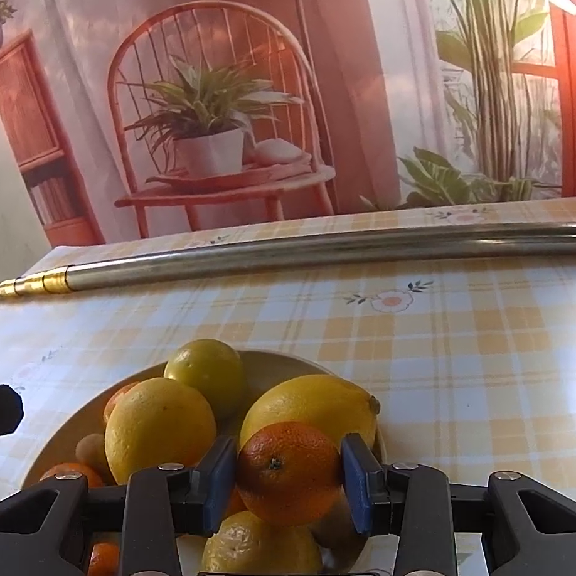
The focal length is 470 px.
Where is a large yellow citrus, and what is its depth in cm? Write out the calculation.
Position in the image: (325, 402)
Edge pixels: (248, 411), (379, 409)
Span in pixels = √((379 − 248)² + (411 − 409)²) = 131 px
Actual span ≈ 5.8 cm
Depth = focal length × actual span ÷ span in pixels = 470 × 5.8 ÷ 131 = 20.8 cm
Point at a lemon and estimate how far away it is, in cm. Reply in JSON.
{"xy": [161, 422], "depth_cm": 20.6}
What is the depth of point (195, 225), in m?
0.920
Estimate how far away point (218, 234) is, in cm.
53.6
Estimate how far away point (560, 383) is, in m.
0.238
